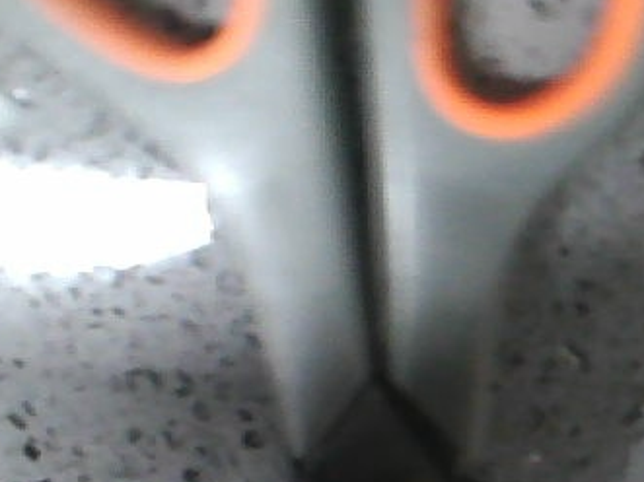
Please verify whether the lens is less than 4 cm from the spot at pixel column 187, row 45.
nope
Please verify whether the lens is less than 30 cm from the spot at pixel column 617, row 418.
yep
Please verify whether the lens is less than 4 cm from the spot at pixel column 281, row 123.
nope
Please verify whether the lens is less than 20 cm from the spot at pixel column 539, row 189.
yep
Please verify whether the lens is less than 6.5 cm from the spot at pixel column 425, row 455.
nope
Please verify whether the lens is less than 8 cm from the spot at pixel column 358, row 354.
nope
